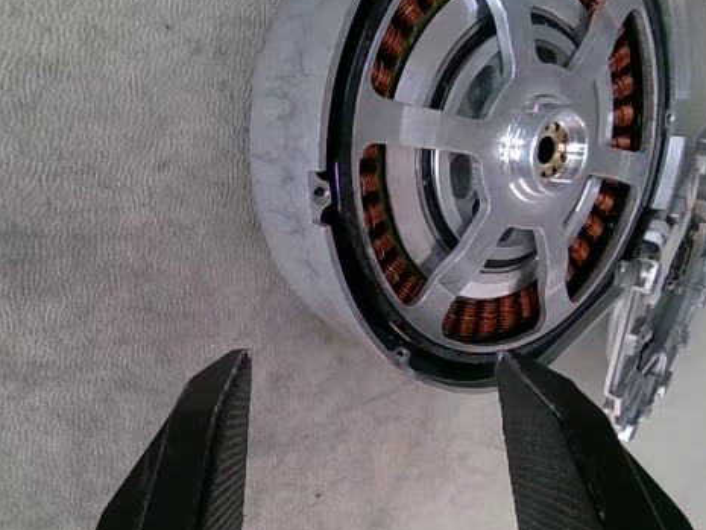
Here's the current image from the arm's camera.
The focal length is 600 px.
Okay, the point at (x=140, y=301) versus the point at (x=564, y=527): which one's closer to the camera? The point at (x=564, y=527) is closer to the camera.
I want to know how far the point at (x=87, y=108) is from the camera. Round it. 10 centimeters from the camera.
Could you estimate how far the point at (x=415, y=468) is from the camera? Round it. 18 centimeters.
Along the viewing direction, how far away is the point at (x=81, y=38)? Round it. Approximately 10 centimeters.
